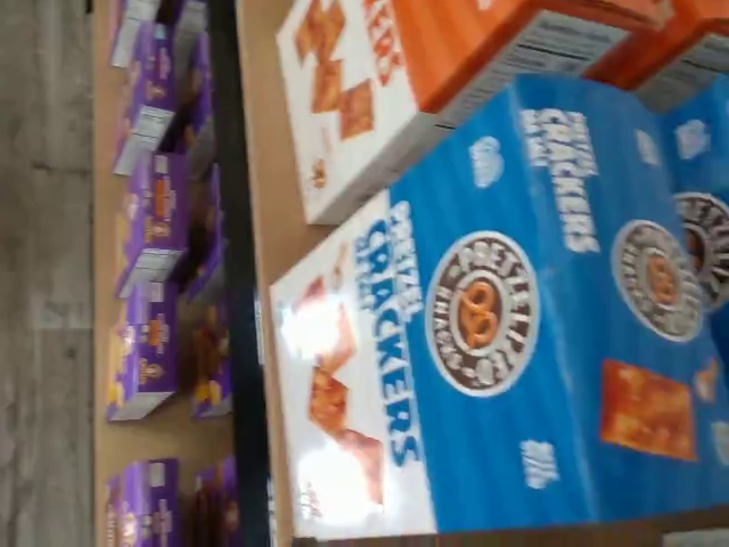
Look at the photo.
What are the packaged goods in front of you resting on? Store-style shelves
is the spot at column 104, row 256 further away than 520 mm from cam Yes.
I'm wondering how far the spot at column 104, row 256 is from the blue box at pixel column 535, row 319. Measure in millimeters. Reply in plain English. Best guess: 935 mm.
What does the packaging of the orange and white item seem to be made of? It seems to be made of printed cardboard.
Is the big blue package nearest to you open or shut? The big blue package looks shut.
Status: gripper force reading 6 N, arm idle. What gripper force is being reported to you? The reported gripper force is 6 N.
